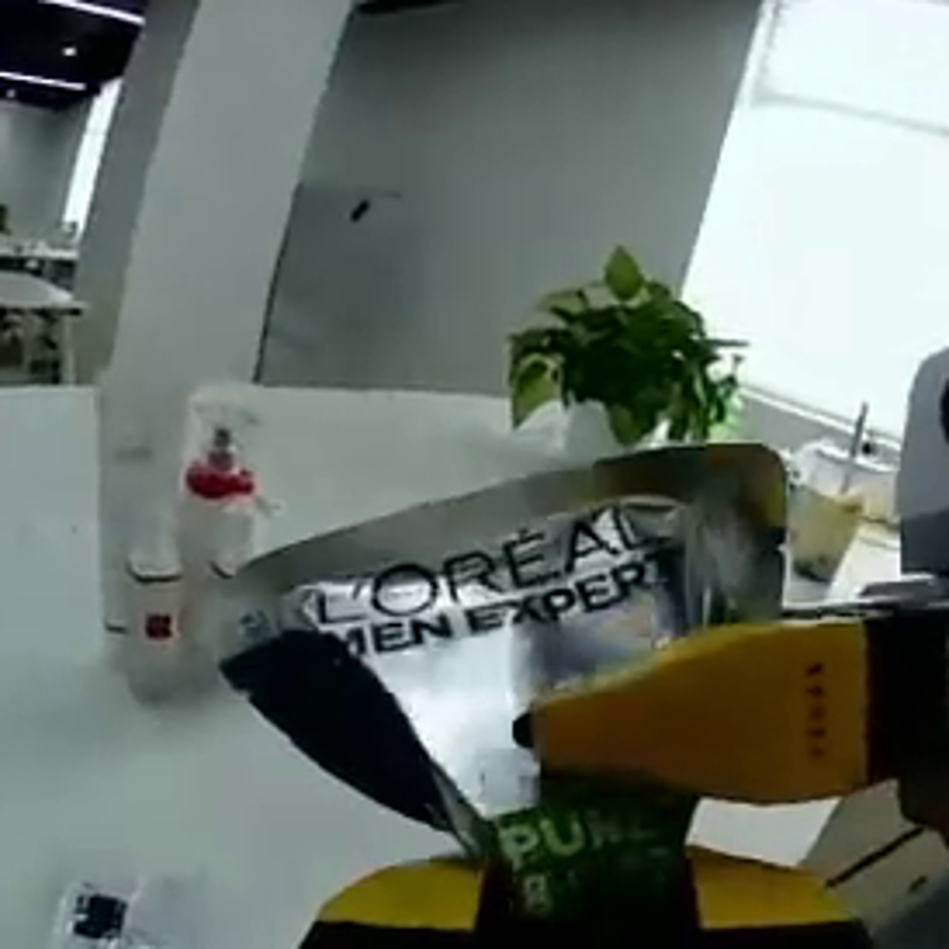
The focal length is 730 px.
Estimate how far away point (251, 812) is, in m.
0.319
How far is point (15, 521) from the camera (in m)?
0.509
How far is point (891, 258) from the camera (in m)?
2.251
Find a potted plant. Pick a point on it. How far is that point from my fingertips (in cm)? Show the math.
Where the fingertips would meet: at (560, 798), depth ≈ 12.4 cm
Potted plant: at (621, 348), depth ≈ 113.8 cm
Ahead = object depth - fingertip depth = 113.8 - 12.4 = 101.4 cm
Right of the fingertips ≈ 7.7 cm
Down from the fingertips ≈ -31.7 cm
Straight-line distance = √(ahead² + right² + down²) = √(101.4² + 7.7² + (-31.7)²) = 106.5 cm
